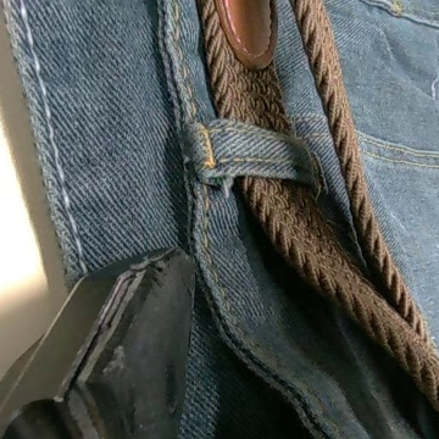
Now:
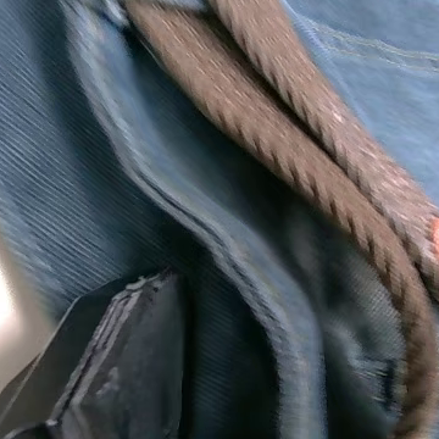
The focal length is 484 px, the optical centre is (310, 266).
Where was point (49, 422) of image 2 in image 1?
on the gripper
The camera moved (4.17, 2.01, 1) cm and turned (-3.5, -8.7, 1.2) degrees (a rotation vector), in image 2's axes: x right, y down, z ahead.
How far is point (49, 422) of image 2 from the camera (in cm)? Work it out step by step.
In image 1: it moves with the camera, so can't triangulate
Depth ≈ 5.5 cm
